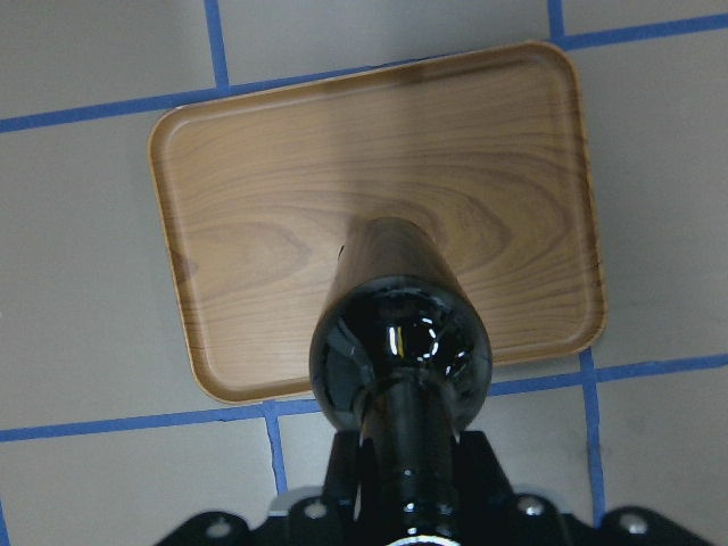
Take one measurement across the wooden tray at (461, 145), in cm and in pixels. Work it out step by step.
Real size ≈ 31.5 cm
Edge pixels: (171, 261), (591, 191)
Size in pixels = sqrt((591 - 171)^2 + (261 - 191)^2) = 426 px
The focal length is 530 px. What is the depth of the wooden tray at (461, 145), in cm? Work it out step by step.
Depth = focal length * real size / size in pixels = 530 * 31.5 / 426 = 39.2 cm
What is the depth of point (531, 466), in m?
0.407
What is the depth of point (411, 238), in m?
0.300
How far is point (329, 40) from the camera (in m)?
0.380
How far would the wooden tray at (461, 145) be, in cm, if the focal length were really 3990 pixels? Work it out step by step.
Depth = focal length * real size / size in pixels = 3990 * 31.5 / 426 = 295.0 cm
